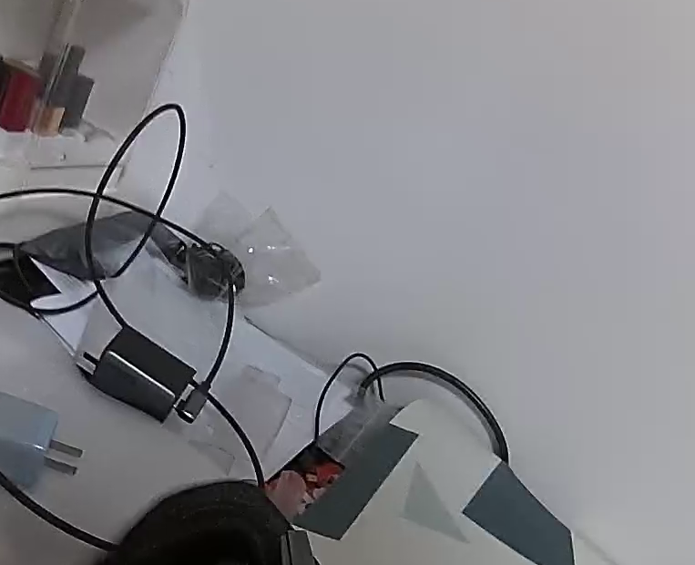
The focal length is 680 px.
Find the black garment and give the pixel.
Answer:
[213,512]

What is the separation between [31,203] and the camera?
1.681 ft

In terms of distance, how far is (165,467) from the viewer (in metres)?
0.359

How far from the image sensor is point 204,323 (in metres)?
0.506

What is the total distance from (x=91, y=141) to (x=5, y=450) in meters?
0.355

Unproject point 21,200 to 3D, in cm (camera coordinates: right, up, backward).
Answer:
(-26.0, 7.3, -50.3)

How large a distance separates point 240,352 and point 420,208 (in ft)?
0.593

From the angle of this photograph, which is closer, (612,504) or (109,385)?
(109,385)

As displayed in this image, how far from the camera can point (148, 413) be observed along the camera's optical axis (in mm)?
391

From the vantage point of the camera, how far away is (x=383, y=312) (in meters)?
0.561

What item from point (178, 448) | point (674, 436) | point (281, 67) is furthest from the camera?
point (281, 67)

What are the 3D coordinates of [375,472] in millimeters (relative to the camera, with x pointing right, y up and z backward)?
(21, -131, -461)

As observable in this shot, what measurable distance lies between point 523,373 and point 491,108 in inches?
8.11

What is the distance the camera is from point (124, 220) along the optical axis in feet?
1.872

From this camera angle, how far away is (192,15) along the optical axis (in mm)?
576

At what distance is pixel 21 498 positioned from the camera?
0.858 ft

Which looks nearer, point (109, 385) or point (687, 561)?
point (109, 385)

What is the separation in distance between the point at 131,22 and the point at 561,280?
16.05 inches
